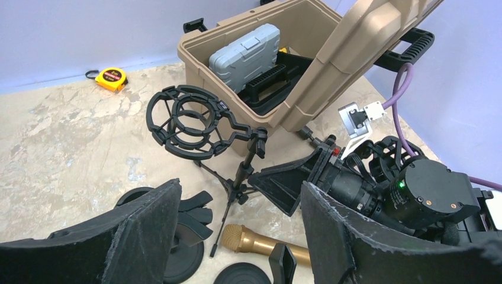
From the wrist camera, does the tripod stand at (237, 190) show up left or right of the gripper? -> Left
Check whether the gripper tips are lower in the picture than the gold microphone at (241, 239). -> No
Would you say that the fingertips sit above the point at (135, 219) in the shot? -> Yes
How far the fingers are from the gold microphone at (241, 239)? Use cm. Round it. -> 33 cm
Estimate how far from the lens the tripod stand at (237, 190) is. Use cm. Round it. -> 46 cm
